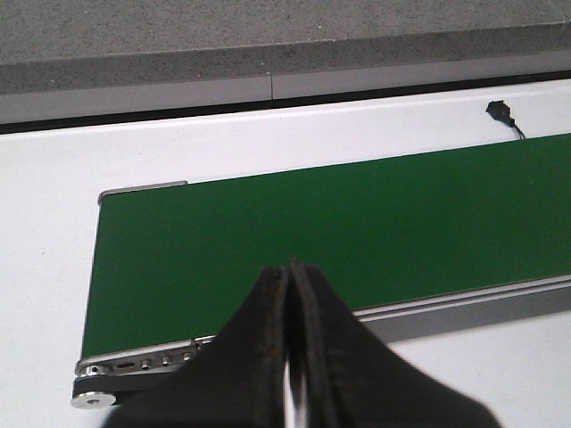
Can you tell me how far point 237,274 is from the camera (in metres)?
0.342

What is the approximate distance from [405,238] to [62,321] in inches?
12.09

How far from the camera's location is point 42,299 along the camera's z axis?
1.324 ft

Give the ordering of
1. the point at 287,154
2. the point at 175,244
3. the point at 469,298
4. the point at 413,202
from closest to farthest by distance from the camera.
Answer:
the point at 469,298
the point at 175,244
the point at 413,202
the point at 287,154

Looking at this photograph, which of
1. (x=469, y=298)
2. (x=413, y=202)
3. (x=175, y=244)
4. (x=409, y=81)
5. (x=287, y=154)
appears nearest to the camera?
(x=469, y=298)

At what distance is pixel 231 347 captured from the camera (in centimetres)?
7.5

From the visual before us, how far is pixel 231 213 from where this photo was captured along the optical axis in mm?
381

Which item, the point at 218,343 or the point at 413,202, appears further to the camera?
the point at 413,202

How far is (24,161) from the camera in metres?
0.520

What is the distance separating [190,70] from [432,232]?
33.7 centimetres

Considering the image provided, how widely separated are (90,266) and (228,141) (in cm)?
21.5

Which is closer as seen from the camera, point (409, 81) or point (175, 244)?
point (175, 244)

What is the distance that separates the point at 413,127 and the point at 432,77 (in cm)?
8.6

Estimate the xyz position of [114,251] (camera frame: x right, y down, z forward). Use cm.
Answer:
(-13.9, 4.6, 35.6)

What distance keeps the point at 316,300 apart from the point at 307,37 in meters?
0.478

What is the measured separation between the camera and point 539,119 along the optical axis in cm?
56.8

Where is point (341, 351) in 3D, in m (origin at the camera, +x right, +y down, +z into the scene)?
(0.009, 0.026, 0.073)

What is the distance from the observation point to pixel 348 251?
35.5cm

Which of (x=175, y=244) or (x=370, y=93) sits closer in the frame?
(x=175, y=244)

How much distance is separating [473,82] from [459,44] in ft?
0.291

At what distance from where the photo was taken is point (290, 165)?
518 mm

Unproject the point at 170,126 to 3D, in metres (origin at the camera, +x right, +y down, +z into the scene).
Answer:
(-0.148, -0.088, 0.564)

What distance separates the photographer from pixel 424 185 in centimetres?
40.1
